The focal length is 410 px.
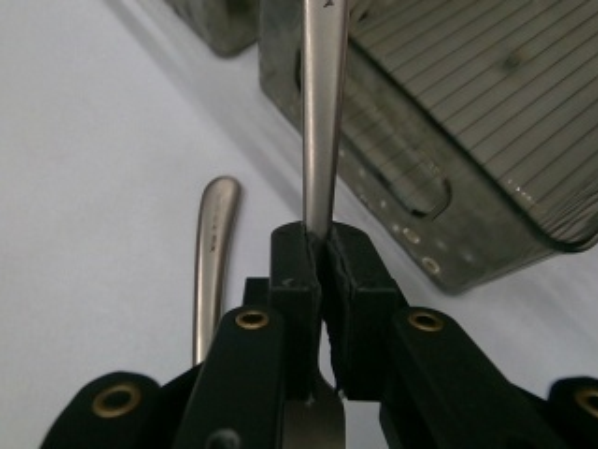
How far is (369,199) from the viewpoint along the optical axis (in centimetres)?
19.2

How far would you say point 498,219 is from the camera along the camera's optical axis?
0.419ft

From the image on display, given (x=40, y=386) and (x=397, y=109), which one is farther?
(x=40, y=386)

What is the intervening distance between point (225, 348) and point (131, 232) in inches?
5.60

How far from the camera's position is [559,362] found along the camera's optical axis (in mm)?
177

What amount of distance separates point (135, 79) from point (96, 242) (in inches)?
3.77

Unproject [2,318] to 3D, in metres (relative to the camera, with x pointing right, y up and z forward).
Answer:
(-0.130, -0.041, 0.169)

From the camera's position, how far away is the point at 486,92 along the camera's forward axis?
0.230m

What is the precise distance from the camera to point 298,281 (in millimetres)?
77

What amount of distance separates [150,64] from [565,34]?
0.245 metres

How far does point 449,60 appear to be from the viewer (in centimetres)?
23.6

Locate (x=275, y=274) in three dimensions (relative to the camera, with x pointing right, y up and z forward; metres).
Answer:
(-0.005, -0.010, 0.080)

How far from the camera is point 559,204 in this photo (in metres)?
0.206

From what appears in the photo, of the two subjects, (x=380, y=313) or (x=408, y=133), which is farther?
(x=408, y=133)

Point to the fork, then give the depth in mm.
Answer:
(322,113), 78 mm

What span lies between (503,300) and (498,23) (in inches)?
6.69

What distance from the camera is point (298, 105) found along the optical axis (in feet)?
0.636

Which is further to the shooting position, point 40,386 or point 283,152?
point 283,152
